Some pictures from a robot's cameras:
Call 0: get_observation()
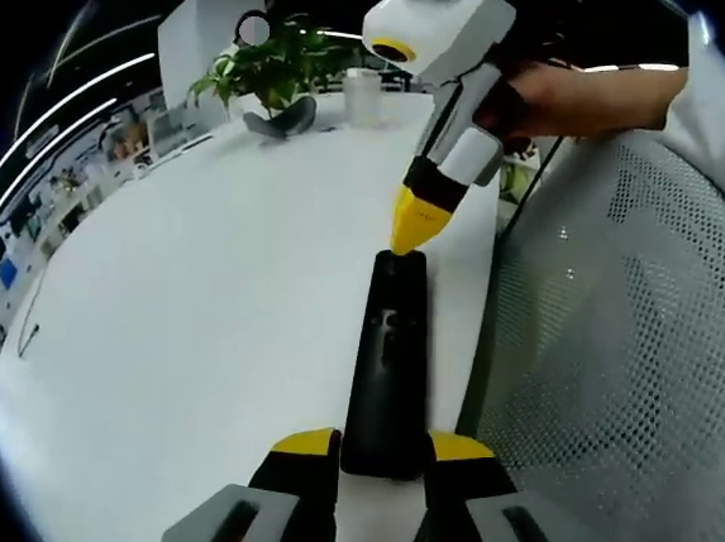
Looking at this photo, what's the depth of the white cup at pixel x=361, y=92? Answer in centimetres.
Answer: Roughly 47.9cm.
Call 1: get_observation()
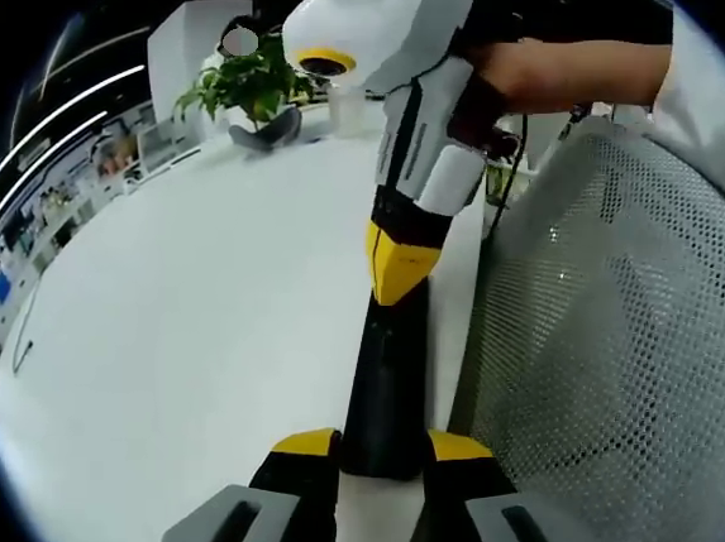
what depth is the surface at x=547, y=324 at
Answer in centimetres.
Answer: Maybe 12.1cm.
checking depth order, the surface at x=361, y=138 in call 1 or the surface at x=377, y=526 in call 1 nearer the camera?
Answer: The surface at x=377, y=526 in call 1, by the look of it.
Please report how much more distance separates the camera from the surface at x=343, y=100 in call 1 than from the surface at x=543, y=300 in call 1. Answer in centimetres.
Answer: About 35.3cm.
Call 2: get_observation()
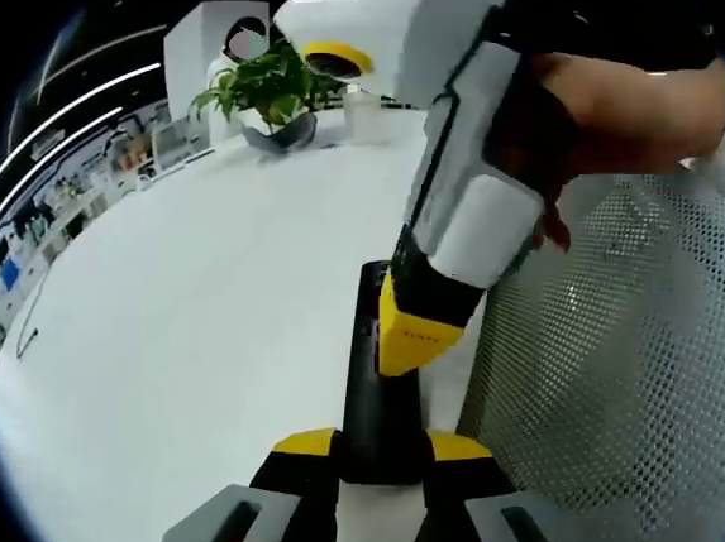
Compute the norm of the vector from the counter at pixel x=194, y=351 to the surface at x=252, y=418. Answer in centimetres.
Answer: Looks like 7.7cm.
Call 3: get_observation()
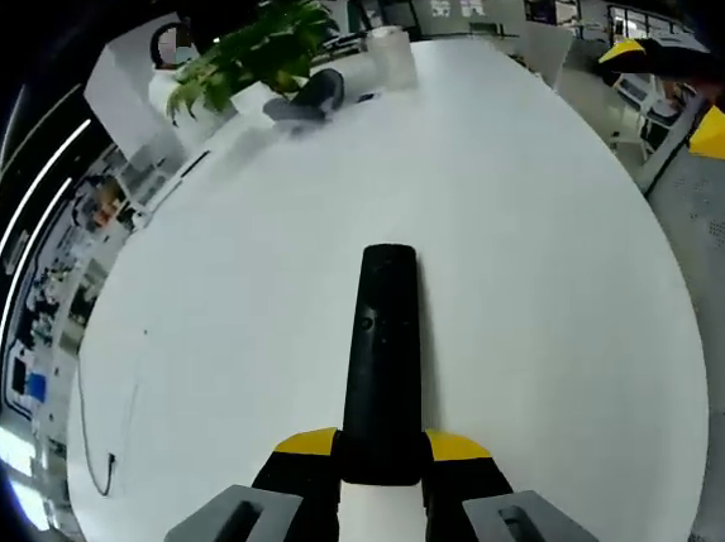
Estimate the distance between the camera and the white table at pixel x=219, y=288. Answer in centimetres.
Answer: Looks like 25.8cm.
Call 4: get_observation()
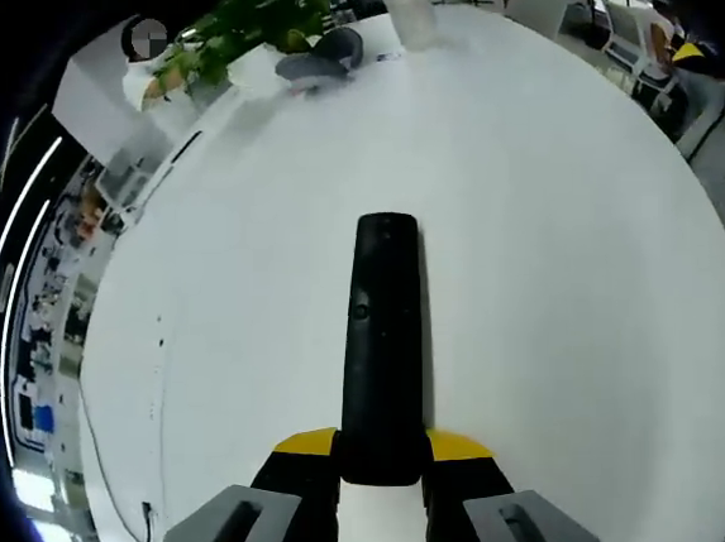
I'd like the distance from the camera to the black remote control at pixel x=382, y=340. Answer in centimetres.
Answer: The depth is 12.1cm.
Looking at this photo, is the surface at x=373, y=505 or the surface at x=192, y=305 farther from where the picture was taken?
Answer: the surface at x=192, y=305
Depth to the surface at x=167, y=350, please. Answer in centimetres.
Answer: Maybe 21.8cm.
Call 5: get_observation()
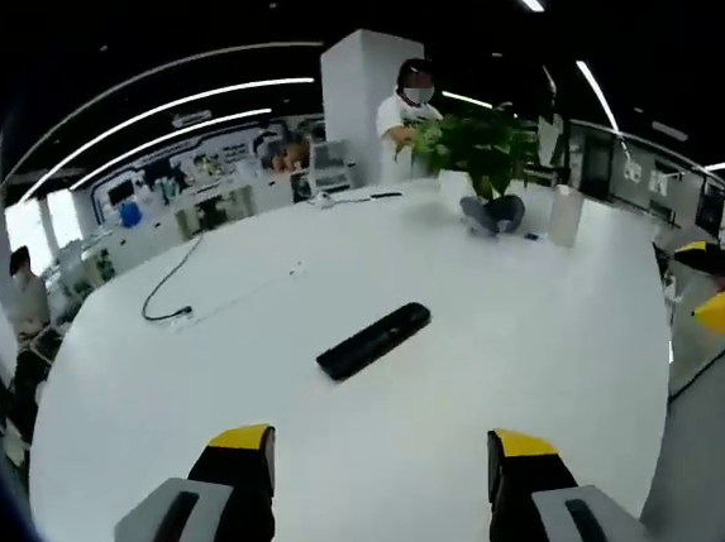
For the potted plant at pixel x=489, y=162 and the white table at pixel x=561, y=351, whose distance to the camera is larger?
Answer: The potted plant.
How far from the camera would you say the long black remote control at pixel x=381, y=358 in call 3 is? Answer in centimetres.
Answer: About 12.5cm from the camera.
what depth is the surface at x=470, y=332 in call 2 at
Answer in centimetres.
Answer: I'd estimate 16.1cm.
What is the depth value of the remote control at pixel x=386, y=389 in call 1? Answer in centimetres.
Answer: 12.1cm or so.
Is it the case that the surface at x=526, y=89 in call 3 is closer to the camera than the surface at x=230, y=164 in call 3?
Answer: Yep
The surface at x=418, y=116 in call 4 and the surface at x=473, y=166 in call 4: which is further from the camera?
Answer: The surface at x=418, y=116 in call 4 is farther.
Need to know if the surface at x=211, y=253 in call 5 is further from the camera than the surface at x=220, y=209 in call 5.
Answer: Nope
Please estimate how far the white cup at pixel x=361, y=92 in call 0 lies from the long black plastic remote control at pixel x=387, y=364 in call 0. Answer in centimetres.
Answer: The distance is about 55.7cm.
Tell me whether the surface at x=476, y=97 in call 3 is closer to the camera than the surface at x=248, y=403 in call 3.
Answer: Nope
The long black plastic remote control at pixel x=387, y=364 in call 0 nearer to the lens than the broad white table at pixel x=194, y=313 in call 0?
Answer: Yep
